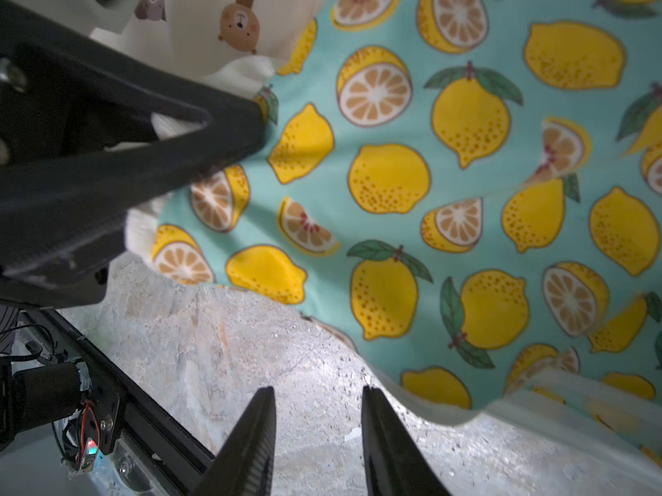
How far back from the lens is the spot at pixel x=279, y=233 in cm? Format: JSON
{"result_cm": 7.7}
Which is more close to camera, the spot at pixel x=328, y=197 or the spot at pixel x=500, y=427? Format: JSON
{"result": "spot at pixel x=328, y=197"}
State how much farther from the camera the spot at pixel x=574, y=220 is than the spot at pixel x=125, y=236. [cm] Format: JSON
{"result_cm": 2.5}
